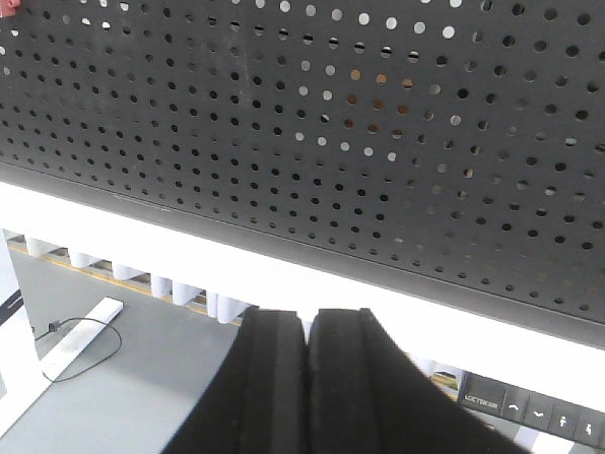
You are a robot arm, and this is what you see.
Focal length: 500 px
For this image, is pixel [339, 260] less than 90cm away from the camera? Yes.
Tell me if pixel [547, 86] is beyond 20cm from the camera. Yes.
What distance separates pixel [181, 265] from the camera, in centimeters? Around 41.1cm.
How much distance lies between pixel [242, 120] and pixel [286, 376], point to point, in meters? Around 0.279m.
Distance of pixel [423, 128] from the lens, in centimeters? Around 30.6cm.
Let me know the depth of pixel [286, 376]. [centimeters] Around 8.6cm.
